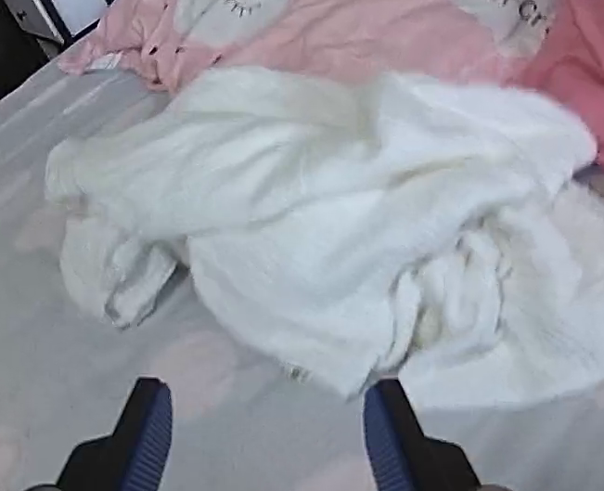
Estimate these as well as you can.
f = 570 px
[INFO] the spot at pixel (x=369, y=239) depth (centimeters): 29.8
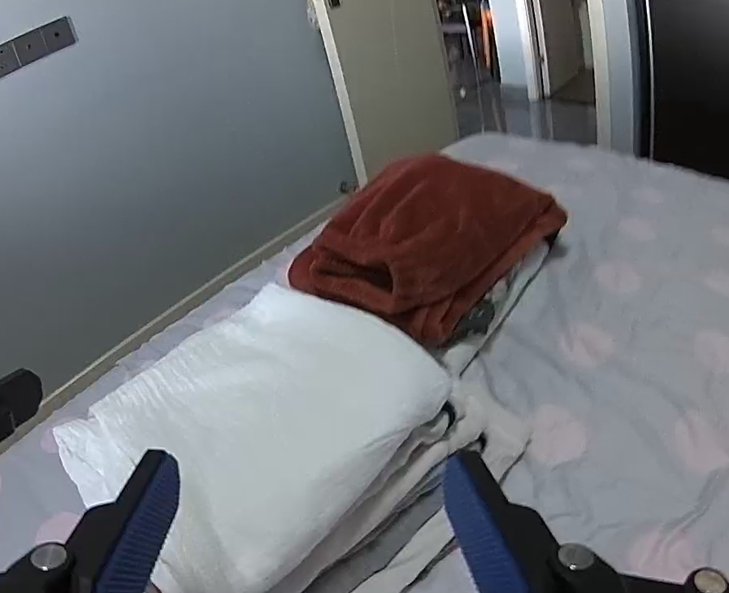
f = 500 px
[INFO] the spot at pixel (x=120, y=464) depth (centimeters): 32.5
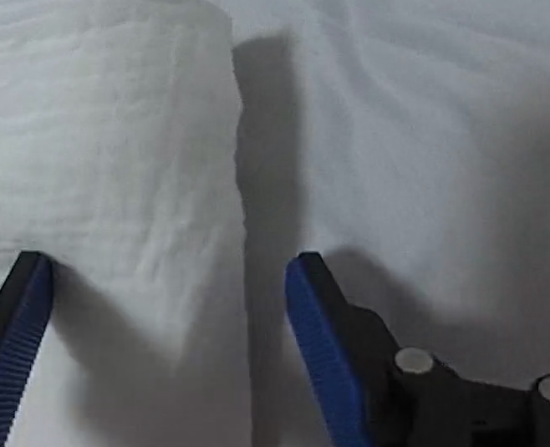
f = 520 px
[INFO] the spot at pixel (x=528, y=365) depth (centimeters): 10.4
